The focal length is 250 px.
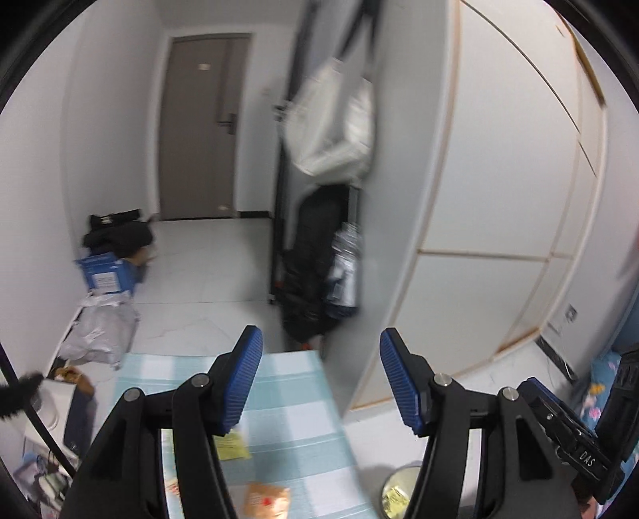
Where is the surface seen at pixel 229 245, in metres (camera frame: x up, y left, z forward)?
(0.206, 0.689, 1.794)

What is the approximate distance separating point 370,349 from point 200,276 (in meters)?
1.185

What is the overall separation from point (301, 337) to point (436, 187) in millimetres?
558

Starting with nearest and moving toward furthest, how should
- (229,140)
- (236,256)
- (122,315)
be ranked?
(122,315) < (236,256) < (229,140)

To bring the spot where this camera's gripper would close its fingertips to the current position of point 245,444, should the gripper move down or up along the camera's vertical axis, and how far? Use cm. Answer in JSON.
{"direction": "down", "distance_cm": 23.3}

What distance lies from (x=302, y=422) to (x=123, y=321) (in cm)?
95.0

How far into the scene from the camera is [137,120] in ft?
4.377

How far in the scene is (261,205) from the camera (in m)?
2.425

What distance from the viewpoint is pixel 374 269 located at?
1.860ft

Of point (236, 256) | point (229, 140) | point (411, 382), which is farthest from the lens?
point (229, 140)

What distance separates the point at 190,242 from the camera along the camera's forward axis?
5.777 ft

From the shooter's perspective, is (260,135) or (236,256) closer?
(236,256)

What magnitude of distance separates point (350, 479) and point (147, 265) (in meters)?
1.707

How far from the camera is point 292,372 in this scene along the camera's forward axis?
0.443 m

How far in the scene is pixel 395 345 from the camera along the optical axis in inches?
3.91

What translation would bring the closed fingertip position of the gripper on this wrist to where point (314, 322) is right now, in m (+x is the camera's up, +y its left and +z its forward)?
(-0.102, 0.013, 0.534)

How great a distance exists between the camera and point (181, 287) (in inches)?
50.02

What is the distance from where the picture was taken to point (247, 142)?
2045 mm

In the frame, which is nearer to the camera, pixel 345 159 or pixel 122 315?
pixel 345 159

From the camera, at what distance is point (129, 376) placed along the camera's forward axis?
1.108ft

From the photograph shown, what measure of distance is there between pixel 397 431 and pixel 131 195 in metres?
2.366

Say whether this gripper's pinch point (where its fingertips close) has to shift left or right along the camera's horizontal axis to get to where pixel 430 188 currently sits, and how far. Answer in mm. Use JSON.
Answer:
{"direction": "right", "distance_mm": 193}

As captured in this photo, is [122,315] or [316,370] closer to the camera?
[316,370]

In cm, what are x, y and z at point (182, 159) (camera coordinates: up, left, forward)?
(110.3, 133.1, 193.7)

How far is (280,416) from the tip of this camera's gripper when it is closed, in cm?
31.4

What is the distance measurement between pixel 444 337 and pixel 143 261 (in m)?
1.719

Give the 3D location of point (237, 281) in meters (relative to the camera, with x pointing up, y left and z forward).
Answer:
(-0.054, 0.483, 1.404)
